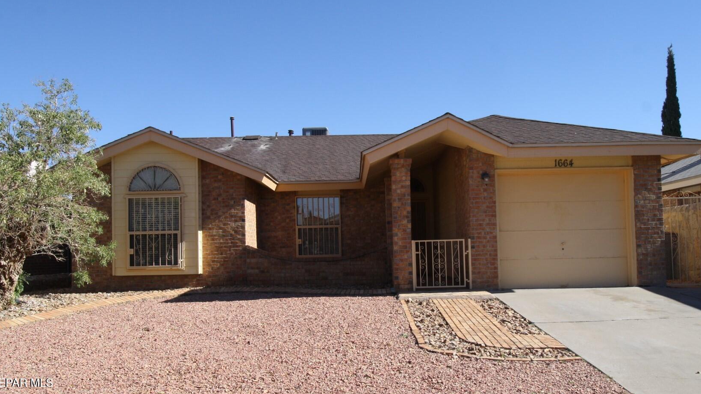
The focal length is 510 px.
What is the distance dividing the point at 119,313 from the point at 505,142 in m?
7.60

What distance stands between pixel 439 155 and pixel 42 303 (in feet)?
31.2

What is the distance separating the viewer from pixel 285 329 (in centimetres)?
712

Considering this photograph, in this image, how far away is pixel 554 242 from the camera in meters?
10.0

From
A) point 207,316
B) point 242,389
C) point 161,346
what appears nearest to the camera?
point 242,389

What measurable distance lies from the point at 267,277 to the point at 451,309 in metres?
4.99

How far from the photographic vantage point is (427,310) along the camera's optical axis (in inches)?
325

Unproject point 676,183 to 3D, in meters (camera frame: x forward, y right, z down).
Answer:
(15.30, 9.86, -0.41)

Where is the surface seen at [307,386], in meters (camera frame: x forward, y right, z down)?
(4.80, -0.40, 1.81)

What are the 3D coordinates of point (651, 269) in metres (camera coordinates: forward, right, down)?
(9.76, 5.80, 1.40)

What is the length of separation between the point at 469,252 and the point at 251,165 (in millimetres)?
5128

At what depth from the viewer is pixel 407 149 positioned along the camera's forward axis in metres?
10.6

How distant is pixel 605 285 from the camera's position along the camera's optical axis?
32.7ft

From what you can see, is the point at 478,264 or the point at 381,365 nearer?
the point at 381,365

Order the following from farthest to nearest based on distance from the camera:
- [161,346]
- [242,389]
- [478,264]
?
[478,264] → [161,346] → [242,389]

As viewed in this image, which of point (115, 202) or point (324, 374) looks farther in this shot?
point (115, 202)

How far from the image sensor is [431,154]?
12639 mm

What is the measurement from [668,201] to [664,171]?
9049 mm

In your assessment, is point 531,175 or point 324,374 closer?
point 324,374

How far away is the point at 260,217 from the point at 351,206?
7.97 ft

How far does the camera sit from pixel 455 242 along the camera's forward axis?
37.7 ft

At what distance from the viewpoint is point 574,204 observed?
10.1 m

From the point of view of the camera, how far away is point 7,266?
30.0 ft
